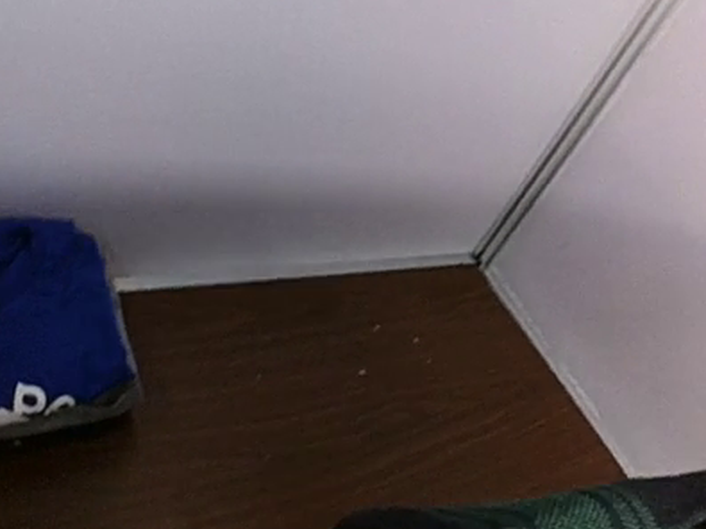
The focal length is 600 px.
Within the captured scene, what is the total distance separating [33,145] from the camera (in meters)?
0.523

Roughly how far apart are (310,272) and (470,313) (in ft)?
0.847

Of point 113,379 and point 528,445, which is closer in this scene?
point 113,379

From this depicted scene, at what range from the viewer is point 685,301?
0.755m

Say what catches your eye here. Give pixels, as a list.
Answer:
- plaid cloth (631, 528)

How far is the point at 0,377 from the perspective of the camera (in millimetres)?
440

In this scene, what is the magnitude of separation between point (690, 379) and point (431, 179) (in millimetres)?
474

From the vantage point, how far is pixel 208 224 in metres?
0.711

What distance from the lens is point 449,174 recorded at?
0.859 meters

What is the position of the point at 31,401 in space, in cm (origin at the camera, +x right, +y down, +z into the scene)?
(-26.8, 11.2, 44.3)

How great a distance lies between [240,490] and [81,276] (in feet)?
0.844

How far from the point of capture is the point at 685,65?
739mm

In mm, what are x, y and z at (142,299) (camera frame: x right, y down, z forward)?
(-247, 41, 675)

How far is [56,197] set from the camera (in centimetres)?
57.8

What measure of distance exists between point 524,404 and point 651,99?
0.488 metres

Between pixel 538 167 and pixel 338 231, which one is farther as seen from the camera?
pixel 538 167

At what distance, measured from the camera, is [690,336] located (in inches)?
29.42
